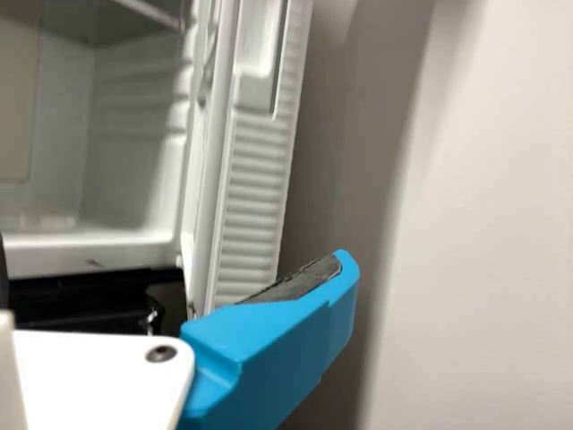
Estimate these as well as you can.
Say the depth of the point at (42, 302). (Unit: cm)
I'd estimate 38.3 cm.
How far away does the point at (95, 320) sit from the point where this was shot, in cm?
Looks like 39.6 cm.
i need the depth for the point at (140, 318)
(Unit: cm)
About 41.8 cm from the camera.
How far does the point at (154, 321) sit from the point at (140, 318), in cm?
About 1.4 cm, straight-line.
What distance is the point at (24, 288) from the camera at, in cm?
I'd estimate 37.1 cm.
